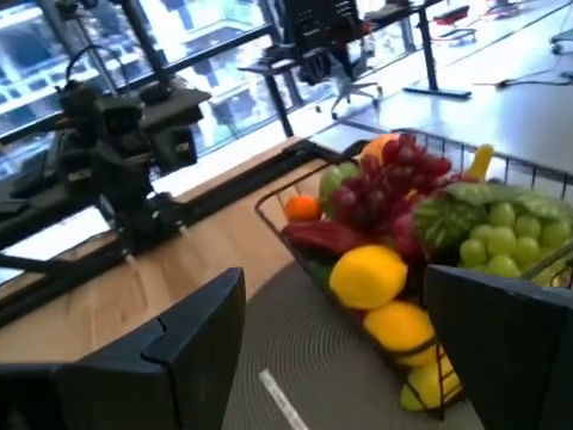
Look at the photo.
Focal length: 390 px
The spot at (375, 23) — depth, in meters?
2.48 metres

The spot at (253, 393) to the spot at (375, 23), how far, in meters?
2.60 metres

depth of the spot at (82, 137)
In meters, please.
0.57 metres

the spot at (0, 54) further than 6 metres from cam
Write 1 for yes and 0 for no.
0

